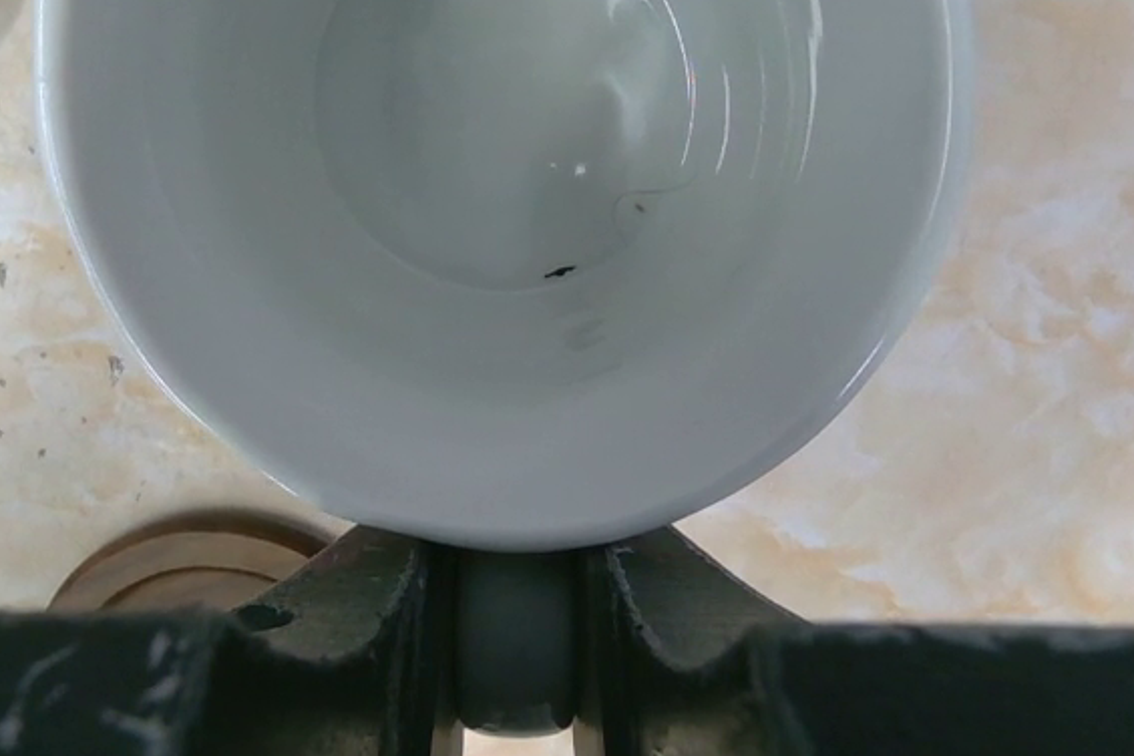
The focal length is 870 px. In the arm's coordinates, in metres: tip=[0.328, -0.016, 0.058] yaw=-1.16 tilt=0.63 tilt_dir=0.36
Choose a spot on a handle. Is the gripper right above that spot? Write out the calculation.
Handle: at (513, 616)
Spot straight below the gripper: (522, 449)
Error right in the picture ≈ -0.002 m
Error up in the picture ≈ -0.002 m
Picture right, in the arm's axes = (cos(yaw), sin(yaw)) = (cos(-1.16), sin(-1.16)) = (0.399, -0.917)
Picture up, in the arm's axes = (-sin(yaw), cos(yaw)) = (0.917, 0.399)
Move = error right · picture right + error up · picture up = -0.002 · (0.399, -0.917) + (-0.002) · (0.917, 0.399) = (-0.003, 0.001) m
New position = tip + move = (0.328, -0.016) + (-0.003, 0.001) = (0.325, -0.015) m
Length of the move = √((-0.003)² + 0.001²) = 0.003 m
Lined up (within 0.02 m)? 0.003 < 0.02, so yes
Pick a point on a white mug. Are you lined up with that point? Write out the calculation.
White mug: at (495, 145)
Spot straight below the gripper: (522, 449)
Error right in the picture ≈ -0.005 m
Error up in the picture ≈ 0.050 m
Picture right, in the arm's axes = (cos(yaw), sin(yaw)) = (cos(-1.16), sin(-1.16)) = (0.399, -0.917)
Picture up, in the arm's axes = (-sin(yaw), cos(yaw)) = (0.917, 0.399)
Move = error right · picture right + error up · picture up = -0.005 · (0.399, -0.917) + 0.050 · (0.917, 0.399) = (0.044, 0.025) m
New position = tip + move = (0.328, -0.016) + (0.044, 0.025) = (0.372, 0.009) m
Length of the move = √(0.044² + 0.025²) = 0.051 m
Lined up (within 0.02 m)? 0.051 ≥ 0.02, so no
